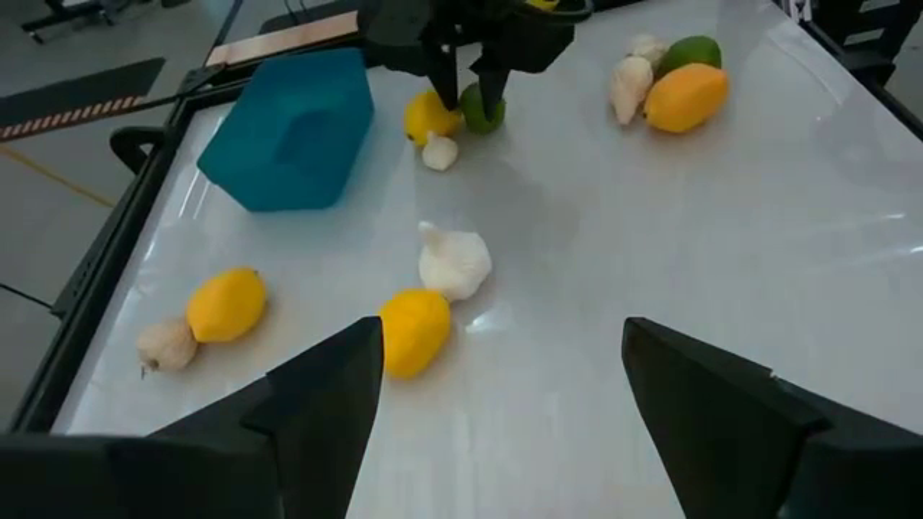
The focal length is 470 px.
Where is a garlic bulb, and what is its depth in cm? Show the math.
Pixel: (456, 265)
Opposite edges: (420, 261), (491, 261)
Size in the image = 491 - 420 = 71 px
True size ≈ 5.3 cm
Distance = focal length · true size / size in the image = 470 · 5.3 / 71 = 35.1 cm
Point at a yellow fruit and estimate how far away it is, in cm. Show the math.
Pixel: (225, 307)
Opposite edges: (213, 278), (242, 335)
Size in the image = √((242 - 213)² + (335 - 278)²) = 64 px
True size ≈ 5.0 cm
Distance = focal length · true size / size in the image = 470 · 5.0 / 64 = 36.7 cm
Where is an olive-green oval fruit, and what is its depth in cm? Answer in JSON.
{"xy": [697, 49], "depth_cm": 41.8}
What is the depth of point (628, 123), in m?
0.433
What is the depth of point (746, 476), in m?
0.068
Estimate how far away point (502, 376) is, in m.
0.320
